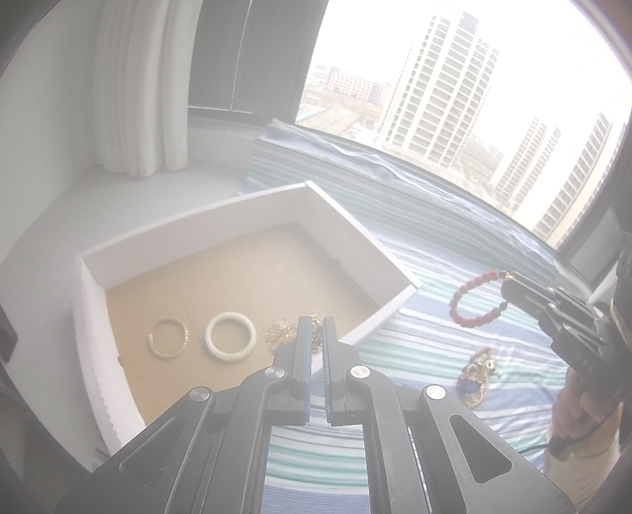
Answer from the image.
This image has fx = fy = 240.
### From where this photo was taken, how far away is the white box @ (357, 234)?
427 mm

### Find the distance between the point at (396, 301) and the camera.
336 mm

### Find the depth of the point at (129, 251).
310 mm

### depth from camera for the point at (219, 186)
585 mm

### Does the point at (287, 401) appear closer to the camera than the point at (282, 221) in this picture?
yes

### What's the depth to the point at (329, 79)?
557 mm

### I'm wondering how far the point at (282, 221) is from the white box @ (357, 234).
183 mm

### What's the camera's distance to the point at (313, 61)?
520 mm

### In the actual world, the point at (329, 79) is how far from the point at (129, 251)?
658 mm

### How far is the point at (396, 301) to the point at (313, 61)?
662 mm

